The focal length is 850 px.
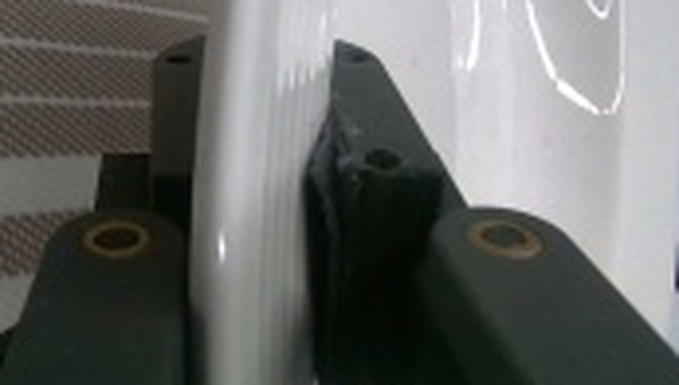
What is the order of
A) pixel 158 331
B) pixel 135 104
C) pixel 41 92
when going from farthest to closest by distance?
pixel 135 104 → pixel 41 92 → pixel 158 331

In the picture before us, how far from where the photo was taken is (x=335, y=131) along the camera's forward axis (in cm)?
9.0

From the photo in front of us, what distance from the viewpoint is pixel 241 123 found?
0.245 ft

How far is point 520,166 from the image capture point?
0.665 ft

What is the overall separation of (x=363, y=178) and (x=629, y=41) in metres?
0.149

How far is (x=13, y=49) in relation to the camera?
165 mm

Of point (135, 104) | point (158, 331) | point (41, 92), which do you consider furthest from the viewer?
point (135, 104)

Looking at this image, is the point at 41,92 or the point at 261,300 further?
the point at 41,92

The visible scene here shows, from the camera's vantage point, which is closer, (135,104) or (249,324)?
(249,324)

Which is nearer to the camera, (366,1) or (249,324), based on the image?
(249,324)

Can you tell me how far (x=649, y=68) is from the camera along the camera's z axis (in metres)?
0.217

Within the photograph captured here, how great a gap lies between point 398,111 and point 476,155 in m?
0.100

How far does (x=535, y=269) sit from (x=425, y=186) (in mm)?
12

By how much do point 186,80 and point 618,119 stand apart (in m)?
0.142

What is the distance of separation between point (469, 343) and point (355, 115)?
0.097ft

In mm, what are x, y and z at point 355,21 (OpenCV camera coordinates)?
(3, -33, 165)

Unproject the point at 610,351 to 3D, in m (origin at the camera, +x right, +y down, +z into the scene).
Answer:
(0.019, 0.011, 0.067)

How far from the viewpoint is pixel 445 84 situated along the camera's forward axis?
0.184m

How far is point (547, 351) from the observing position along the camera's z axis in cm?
6.6

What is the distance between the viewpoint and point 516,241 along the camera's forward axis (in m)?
0.082

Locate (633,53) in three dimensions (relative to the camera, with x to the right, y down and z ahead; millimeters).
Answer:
(67, -33, 212)

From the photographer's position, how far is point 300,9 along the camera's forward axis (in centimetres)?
8.0

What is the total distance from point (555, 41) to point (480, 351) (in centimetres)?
14.8
